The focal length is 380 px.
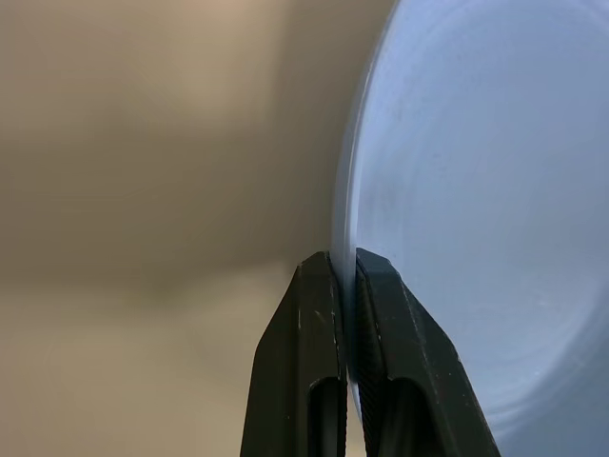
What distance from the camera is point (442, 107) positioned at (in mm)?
112

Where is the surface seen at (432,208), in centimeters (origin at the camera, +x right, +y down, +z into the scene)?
(3.9, -0.7, 11.4)

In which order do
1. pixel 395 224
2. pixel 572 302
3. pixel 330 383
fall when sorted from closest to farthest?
pixel 330 383, pixel 395 224, pixel 572 302

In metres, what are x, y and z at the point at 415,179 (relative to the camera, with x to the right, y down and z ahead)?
(0.033, -0.015, 0.110)

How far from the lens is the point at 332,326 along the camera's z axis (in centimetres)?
6.7

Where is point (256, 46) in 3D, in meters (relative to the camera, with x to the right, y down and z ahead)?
(-0.013, -0.049, 0.098)

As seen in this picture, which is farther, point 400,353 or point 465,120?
point 465,120

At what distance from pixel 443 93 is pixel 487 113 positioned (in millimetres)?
19

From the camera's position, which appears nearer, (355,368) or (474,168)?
(355,368)

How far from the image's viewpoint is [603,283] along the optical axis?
149mm

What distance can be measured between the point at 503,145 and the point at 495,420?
4.04 inches

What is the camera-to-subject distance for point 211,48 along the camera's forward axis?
9.4 cm

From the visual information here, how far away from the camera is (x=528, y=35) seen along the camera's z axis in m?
0.119

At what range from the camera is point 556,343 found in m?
0.152

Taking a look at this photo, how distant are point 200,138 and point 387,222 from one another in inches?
2.19

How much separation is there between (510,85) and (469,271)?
0.205 feet

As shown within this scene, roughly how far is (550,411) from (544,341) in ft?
0.092

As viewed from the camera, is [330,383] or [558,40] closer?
[330,383]

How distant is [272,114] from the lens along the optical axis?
101 mm

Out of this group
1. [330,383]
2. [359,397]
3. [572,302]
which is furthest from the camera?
[572,302]

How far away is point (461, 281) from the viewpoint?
0.397 ft

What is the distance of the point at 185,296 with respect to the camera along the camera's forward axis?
97 millimetres
